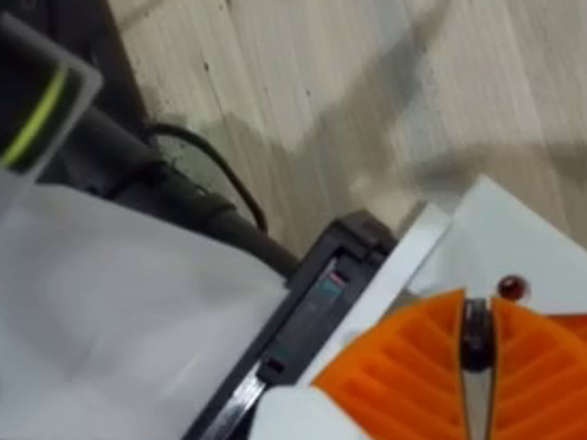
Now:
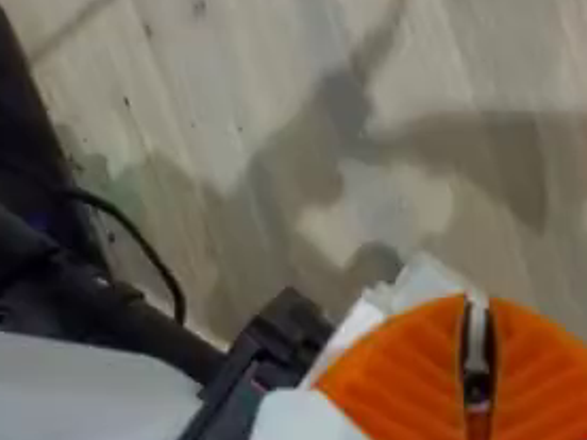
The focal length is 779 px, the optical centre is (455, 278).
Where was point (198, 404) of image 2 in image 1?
[284, 294]
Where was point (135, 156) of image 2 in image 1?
[211, 116]
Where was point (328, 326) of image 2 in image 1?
[393, 239]
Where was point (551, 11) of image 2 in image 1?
out of view
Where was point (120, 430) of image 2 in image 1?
[219, 306]
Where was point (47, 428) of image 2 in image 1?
[163, 293]
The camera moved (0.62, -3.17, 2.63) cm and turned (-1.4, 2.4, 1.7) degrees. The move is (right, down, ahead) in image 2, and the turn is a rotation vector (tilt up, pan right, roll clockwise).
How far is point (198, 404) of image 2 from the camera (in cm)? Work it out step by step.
Match in image 1: (284, 294)
Lens distortion: small
Without the rotation = (284, 294) rotated by (1.4, -2.4, -1.7) degrees = (250, 281)
Disparity in y = 281 - 404 = -123 px
Pixels from centre = 281 - 278 = 3 px
Depth = (focal length · move down - pixels from centre · move ahead) / disparity = (779 · (-3.17) - 3 · 2.63) / (-123) = (-2469.43 - 7.89) / (-123) = -2477.32 / (-123) = 20.1 cm
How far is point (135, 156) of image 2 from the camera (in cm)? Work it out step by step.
Match in image 1: (211, 116)
Lens distortion: small
Without the rotation = (211, 116) rotated by (1.4, -2.4, -1.7) degrees = (168, 102)
Disparity in y = 102 - 156 = -54 px
Pixels from centre = 102 - 278 = -176 px
Depth = (focal length · move down - pixels from centre · move ahead) / disparity = (779 · (-3.17) - (-176) · 2.63) / (-54) = (-2469.43 - (-462.88)) / (-54) = -2006.55 / (-54) = 37.2 cm
